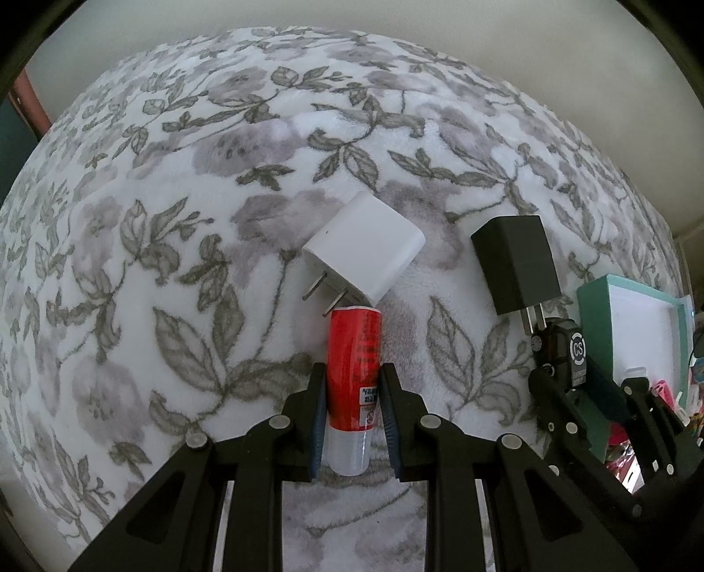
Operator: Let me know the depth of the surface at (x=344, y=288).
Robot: about 11.8 centimeters
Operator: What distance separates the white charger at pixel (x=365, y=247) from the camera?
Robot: about 11.4 centimeters
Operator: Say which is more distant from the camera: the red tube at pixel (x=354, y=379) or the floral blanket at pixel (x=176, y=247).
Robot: the floral blanket
